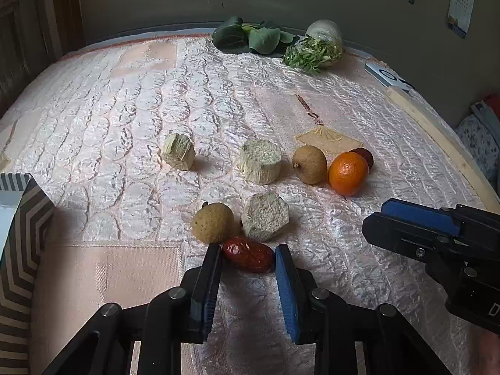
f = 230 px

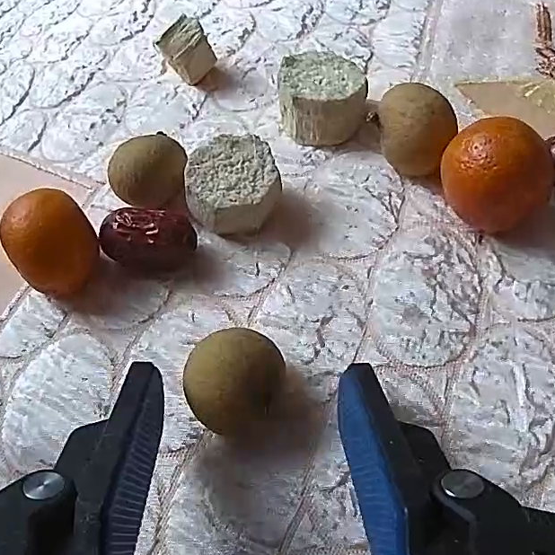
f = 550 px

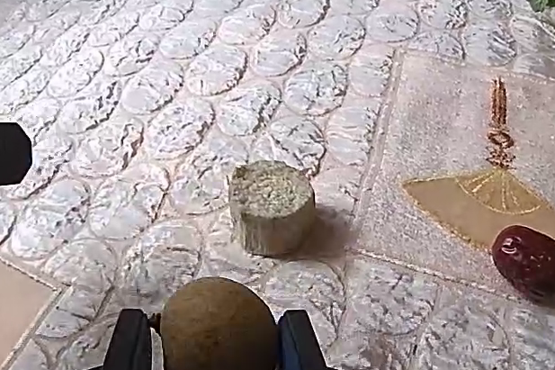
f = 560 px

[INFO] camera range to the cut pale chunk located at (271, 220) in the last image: 7.3 inches
